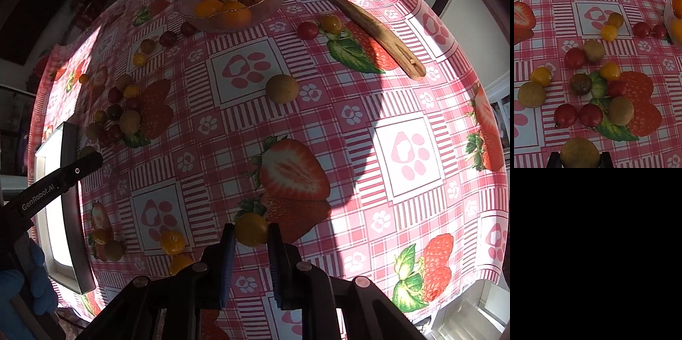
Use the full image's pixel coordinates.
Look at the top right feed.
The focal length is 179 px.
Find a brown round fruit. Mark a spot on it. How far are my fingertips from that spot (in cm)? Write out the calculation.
Where the fingertips would meet: at (580, 157), depth ≈ 13.1 cm
Brown round fruit: at (580, 156), depth ≈ 10.9 cm
Forward = object depth - fingertip depth = 10.9 - 13.1 = -2.2 cm
Right of the fingertips ≈ 0.0 cm
Down from the fingertips ≈ -0.7 cm
Distance = √(forward² + right² + down²) = √((-2.2)² + 0.0² + (-0.7)²) = 2.3 cm
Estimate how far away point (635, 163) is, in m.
0.174
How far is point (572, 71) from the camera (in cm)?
18.9
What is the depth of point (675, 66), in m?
0.214
